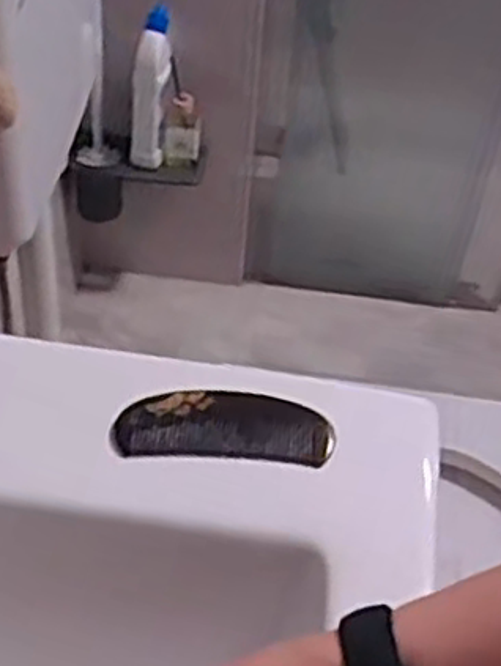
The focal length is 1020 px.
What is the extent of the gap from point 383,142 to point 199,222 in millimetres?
661

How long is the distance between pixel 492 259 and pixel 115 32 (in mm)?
830

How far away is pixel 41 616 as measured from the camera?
648 millimetres

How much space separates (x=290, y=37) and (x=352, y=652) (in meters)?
1.56

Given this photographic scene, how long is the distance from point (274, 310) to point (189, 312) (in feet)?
0.51

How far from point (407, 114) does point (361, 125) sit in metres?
0.14

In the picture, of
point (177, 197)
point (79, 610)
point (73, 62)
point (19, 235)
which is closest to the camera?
point (79, 610)

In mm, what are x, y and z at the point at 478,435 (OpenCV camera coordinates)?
(382, 173, 1722)

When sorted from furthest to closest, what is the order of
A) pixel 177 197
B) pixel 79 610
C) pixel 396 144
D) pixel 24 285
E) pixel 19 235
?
pixel 396 144, pixel 177 197, pixel 24 285, pixel 19 235, pixel 79 610

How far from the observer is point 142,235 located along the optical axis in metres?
1.81

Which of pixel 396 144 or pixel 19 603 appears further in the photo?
pixel 396 144

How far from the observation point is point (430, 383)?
1.82 m

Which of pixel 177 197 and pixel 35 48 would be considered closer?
pixel 35 48

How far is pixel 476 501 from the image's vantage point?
1659 millimetres

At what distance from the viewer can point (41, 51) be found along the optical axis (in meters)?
1.46

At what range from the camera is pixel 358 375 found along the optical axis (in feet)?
6.04

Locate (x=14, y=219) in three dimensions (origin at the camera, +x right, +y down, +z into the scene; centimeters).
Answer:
(-26.2, -12.5, 115.1)

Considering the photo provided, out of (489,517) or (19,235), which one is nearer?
(19,235)

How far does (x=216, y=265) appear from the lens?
6.260 ft

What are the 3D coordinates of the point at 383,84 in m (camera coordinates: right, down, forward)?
(0.285, -0.531, 2.272)

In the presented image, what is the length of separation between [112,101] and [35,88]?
0.17 meters

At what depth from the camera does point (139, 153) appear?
5.261ft

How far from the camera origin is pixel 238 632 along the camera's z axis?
0.62 metres
